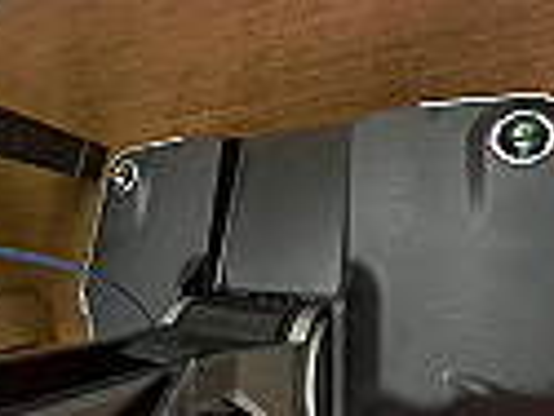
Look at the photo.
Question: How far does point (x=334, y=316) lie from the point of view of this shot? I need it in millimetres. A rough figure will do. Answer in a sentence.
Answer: In this image, the depth of point (x=334, y=316) is roughly 393 millimetres.

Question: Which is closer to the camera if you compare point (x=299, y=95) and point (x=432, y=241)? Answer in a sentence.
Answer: Weighing point (x=299, y=95) against point (x=432, y=241) for camera distance, the nearer is point (x=432, y=241).

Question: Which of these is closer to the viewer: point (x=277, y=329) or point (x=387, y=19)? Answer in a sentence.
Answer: Of point (x=387, y=19) and point (x=277, y=329), the one nearer the lens is point (x=277, y=329).

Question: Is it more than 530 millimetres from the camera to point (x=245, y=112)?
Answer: Yes.

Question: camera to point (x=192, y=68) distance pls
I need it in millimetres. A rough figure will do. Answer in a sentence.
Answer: Looking through the camera, point (x=192, y=68) is about 906 millimetres away.

